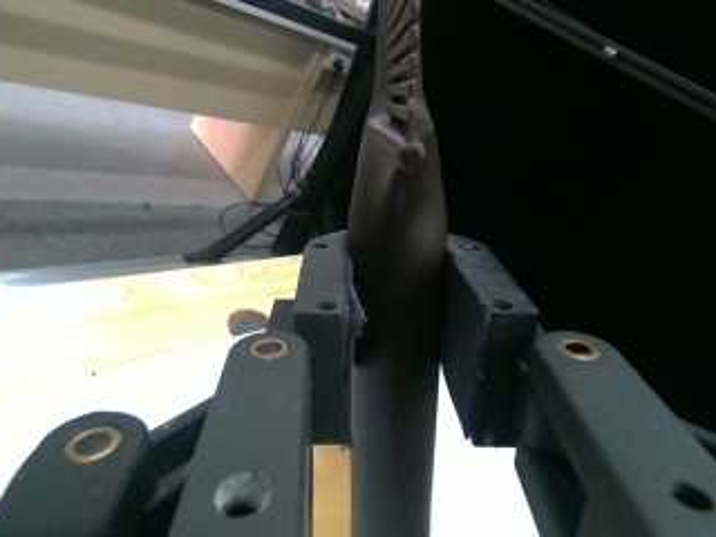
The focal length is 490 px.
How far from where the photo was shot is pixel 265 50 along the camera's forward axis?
1.544 metres

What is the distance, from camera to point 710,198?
3.164ft

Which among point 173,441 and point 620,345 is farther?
point 620,345

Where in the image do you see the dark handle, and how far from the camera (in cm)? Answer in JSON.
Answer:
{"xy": [394, 381], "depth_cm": 9.7}

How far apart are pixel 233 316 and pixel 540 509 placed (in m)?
0.385

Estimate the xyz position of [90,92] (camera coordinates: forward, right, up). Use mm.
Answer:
(1299, -733, 481)

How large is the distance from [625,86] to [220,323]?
102.8 centimetres

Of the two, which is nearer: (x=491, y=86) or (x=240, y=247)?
(x=491, y=86)

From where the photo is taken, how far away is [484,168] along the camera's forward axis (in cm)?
126.2

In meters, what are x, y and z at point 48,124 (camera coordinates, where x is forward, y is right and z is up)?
(1.670, -1.096, 0.510)

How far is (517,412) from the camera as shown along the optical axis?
0.082 meters

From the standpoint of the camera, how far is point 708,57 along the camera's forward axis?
38.21 inches

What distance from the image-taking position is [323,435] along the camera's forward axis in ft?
0.274

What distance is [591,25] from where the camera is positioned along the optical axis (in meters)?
1.092

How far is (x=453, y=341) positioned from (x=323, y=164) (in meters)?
1.489

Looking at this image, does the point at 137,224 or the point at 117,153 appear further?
the point at 117,153

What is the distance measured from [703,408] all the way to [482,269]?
3.822 ft

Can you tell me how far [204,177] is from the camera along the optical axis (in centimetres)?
189.2
